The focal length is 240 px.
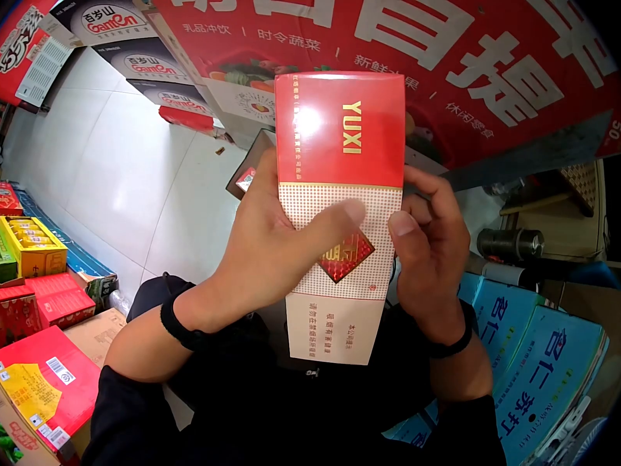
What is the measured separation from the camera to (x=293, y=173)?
161 mm

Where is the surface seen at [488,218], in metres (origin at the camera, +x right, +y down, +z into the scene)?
(0.736, -0.060, 0.782)

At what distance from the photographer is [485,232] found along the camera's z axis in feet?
2.364

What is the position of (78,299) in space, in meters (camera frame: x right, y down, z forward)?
(-0.685, 0.203, 0.433)

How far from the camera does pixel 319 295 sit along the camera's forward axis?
0.198m

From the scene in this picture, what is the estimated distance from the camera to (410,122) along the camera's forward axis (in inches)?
9.76

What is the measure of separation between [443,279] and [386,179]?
0.087m

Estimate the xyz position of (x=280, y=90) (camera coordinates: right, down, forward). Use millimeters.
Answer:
(-19, -96, 140)

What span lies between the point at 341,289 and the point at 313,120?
131 mm

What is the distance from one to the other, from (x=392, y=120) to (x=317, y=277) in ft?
0.430

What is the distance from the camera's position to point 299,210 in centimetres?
17.1

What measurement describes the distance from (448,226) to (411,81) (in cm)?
13.8

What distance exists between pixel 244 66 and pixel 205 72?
0.281ft

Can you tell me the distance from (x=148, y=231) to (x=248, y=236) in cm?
72.4

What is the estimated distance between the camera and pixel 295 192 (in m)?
0.168

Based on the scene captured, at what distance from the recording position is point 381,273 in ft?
0.591

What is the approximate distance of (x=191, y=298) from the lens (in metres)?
0.177

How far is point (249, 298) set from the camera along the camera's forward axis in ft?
0.538
